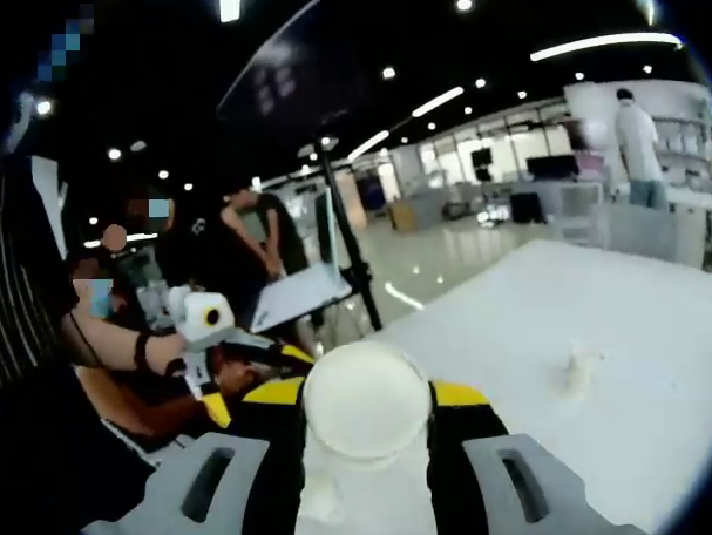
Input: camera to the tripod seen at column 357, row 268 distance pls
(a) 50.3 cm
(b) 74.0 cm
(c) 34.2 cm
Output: (b)
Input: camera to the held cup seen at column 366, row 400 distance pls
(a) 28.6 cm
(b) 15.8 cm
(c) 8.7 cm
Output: (c)
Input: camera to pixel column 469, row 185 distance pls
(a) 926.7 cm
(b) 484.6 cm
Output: (b)
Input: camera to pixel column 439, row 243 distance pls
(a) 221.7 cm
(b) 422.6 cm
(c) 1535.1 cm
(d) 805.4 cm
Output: (b)
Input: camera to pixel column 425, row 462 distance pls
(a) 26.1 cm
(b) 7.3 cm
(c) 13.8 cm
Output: (a)
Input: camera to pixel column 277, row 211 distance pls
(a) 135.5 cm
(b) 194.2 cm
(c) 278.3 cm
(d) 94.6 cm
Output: (b)
